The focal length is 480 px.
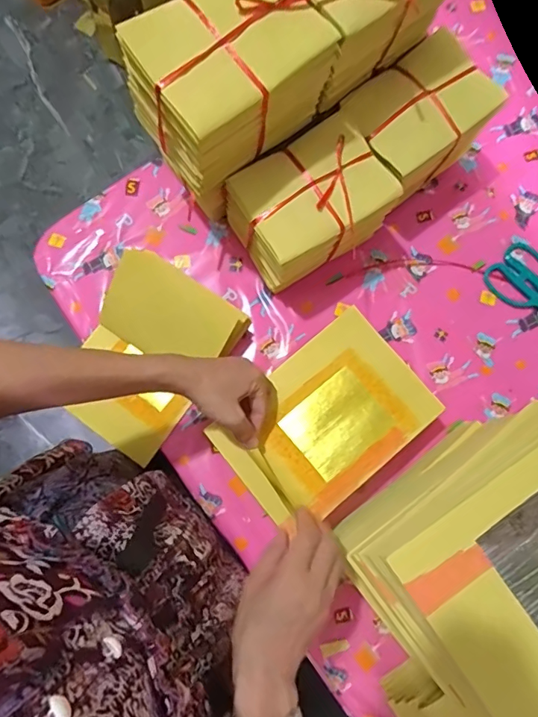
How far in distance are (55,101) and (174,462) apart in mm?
1426

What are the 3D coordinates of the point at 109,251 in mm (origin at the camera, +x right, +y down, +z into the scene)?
(-215, -145, 643)

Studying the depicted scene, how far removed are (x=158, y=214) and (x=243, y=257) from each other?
13.3cm

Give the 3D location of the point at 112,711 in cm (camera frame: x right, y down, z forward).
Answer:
(-7.6, 17.2, 23.2)

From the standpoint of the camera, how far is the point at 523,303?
0.641 metres

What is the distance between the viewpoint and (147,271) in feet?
1.989

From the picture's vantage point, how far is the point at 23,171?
4.724ft

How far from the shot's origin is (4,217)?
1.440m

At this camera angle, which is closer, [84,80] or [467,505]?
[467,505]

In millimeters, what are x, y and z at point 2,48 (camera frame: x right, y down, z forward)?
(-842, -979, 1505)

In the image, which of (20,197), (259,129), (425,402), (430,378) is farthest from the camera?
(20,197)

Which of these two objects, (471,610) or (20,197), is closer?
(471,610)

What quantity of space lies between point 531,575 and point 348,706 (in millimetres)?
318

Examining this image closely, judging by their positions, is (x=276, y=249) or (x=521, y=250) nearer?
(x=276, y=249)

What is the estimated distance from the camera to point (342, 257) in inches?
25.43

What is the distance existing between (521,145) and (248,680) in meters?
0.740

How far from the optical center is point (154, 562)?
0.405m

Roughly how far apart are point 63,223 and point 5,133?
43.76 inches

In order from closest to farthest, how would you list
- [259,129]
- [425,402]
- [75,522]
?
[75,522]
[259,129]
[425,402]

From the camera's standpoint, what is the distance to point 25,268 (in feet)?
4.574

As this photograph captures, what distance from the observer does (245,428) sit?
0.488 meters

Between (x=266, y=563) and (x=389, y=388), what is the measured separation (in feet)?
0.802

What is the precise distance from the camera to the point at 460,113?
55.0 centimetres
